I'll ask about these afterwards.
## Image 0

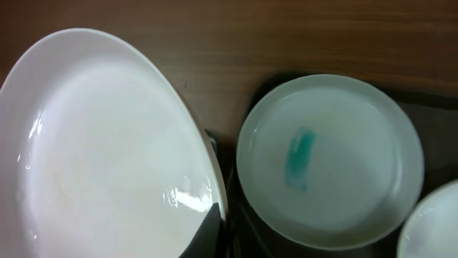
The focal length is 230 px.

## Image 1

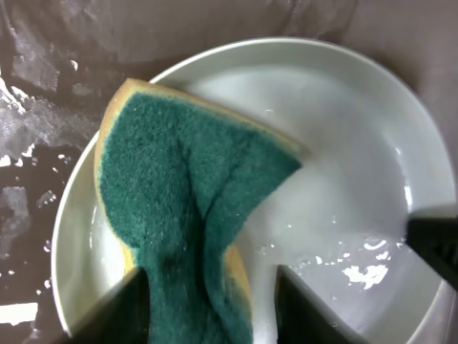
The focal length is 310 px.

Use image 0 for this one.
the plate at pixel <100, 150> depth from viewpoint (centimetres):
12.7
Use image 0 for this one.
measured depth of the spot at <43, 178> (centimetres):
14.6
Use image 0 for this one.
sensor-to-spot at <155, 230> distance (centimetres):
12.2
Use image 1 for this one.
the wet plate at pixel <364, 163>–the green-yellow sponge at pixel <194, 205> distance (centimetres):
9.6
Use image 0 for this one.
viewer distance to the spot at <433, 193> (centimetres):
23.0
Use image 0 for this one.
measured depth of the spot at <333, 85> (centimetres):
26.7
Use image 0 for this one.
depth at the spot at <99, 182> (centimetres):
13.1
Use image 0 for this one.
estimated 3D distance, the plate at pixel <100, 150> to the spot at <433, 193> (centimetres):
29.9
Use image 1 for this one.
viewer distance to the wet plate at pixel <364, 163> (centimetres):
16.3
